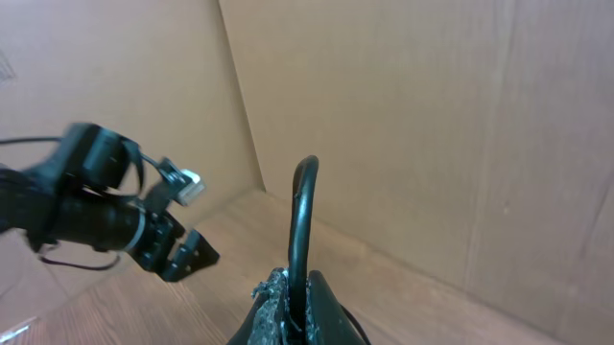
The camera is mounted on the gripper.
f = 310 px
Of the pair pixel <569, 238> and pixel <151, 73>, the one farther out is pixel <151, 73>.
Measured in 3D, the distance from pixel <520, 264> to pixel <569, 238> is ninety-five millimetres.
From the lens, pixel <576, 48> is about three hundred thirty-nine millimetres away.
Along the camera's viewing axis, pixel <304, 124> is seven hundred fifty-nine millimetres out.
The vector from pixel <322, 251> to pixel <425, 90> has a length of four hundred sixty-three millimetres.
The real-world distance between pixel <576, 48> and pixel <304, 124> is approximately five hundred sixteen millimetres.
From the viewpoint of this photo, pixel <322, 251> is seven hundred eighty-one millimetres away.
